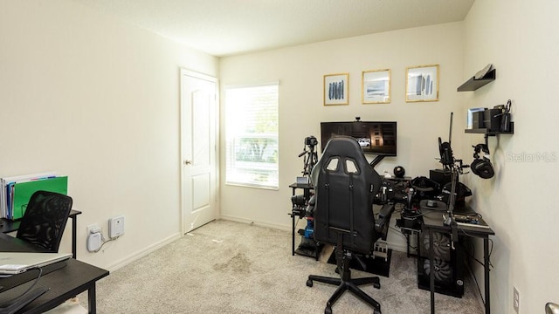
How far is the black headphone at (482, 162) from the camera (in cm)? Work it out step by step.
Edge pixels: (476, 144), (486, 179)
Real size parallel to the image plane: about 25.2 cm
Size in the image = sqrt((486 - 476)^2 + (179 - 144)^2) = 36 px
Focal length: about 280 px
Distance from the camera = focal length * real size / size in the image = 280 * 25.2 / 36 = 196.0 cm
